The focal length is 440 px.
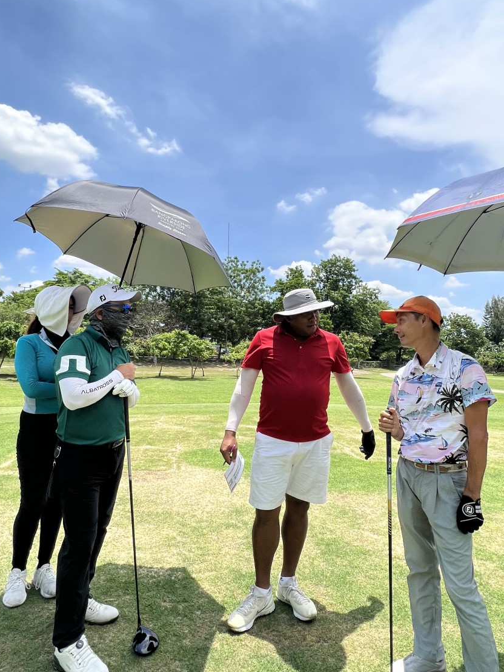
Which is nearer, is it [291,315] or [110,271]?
[291,315]

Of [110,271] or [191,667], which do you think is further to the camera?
[110,271]

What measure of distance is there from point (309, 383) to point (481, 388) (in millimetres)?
1098

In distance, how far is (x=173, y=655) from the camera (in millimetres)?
2684

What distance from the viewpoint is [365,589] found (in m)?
3.40

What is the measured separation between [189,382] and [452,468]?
85.5 feet

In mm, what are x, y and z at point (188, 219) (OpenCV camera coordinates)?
(-469, -864, 3270)

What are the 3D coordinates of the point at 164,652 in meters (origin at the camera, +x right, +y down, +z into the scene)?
(-0.52, 1.90, 2.71)

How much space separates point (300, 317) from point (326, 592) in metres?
2.10

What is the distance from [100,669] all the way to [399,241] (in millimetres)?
3274

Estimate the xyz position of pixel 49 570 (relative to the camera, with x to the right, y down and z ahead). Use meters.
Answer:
(-1.48, 1.72, 3.32)

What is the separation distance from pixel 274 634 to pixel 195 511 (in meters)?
2.00

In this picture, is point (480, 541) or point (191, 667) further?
point (480, 541)

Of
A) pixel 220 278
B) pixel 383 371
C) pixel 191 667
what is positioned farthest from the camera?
pixel 383 371

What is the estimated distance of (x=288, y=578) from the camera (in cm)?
329

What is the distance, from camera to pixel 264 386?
3131 millimetres

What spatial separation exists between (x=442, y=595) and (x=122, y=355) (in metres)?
3.20

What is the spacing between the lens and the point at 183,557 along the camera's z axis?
3.86 metres

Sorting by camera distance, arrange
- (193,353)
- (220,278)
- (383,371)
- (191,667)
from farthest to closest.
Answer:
(383,371) > (193,353) > (220,278) > (191,667)

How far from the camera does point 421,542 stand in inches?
102

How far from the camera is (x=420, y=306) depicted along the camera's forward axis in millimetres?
2518

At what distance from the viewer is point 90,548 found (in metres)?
2.62

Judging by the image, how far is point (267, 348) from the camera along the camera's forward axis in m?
3.14
